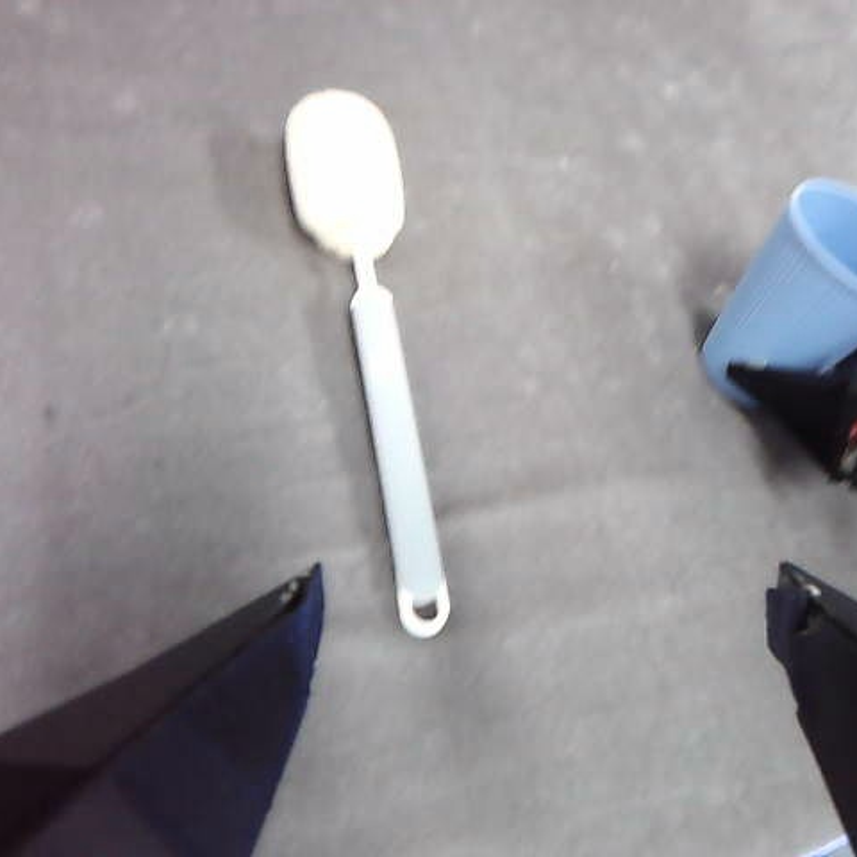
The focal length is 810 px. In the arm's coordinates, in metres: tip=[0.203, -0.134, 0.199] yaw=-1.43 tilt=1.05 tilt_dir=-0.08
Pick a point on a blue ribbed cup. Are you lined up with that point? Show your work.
Blue ribbed cup: pixel (811, 293)
Where the gripper would land if it went straight down: (349, 833)
Error right in the picture ≈ 0.159 m
Error up in the picture ≈ 0.212 m
Picture right, in the arm's axes = (cos(yaw), sin(yaw)) = (cos(-1.43), sin(-1.43)) = (0.140, -0.990)
Picture up, in the arm's axes = (-sin(yaw), cos(yaw)) = (0.990, 0.140)
Move = error right · picture right + error up · picture up = 0.159 · (0.140, -0.990) + 0.212 · (0.990, 0.140) = (0.232, -0.128) m
Target = tip + move = (0.203, -0.134) + (0.232, -0.128) = (0.435, -0.262) m
Length of the move = √(0.232² + (-0.128)²) = 0.265 m
Lined up (within 0.02 m)? 0.265 ≥ 0.02, so no
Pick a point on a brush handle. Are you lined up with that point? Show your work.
Brush handle: pixel (411, 522)
Where the gripper would land if it went straight down: (349, 833)
Error right in the picture ≈ 0.006 m
Error up in the picture ≈ 0.112 m
Picture right, in the arm's axes = (cos(yaw), sin(yaw)) = (cos(-1.43), sin(-1.43)) = (0.140, -0.990)
Picture up, in the arm's axes = (-sin(yaw), cos(yaw)) = (0.990, 0.140)
Move = error right · picture right + error up · picture up = 0.006 · (0.140, -0.990) + 0.112 · (0.990, 0.140) = (0.112, 0.010) m
Target = tip + move = (0.203, -0.134) + (0.112, 0.010) = (0.315, -0.124) m
Length of the move = √(0.112² + 0.010²) = 0.112 m
Lined up (within 0.02 m)? 0.112 ≥ 0.02, so no
